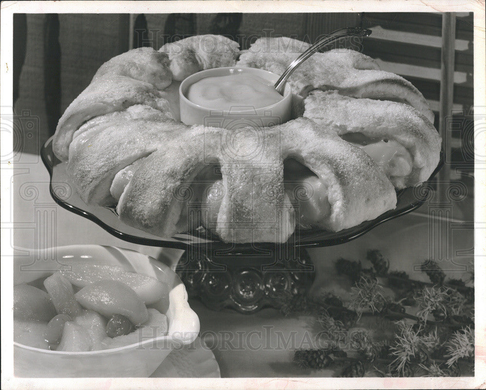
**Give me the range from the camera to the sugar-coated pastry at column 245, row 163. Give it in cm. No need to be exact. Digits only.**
57

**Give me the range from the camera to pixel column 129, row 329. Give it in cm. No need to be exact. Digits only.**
59

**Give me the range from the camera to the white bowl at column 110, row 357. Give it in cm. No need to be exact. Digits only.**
58

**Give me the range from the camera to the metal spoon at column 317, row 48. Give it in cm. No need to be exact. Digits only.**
66

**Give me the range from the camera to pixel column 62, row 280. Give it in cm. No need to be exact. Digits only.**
61

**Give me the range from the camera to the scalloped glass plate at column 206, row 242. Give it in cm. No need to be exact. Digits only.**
57

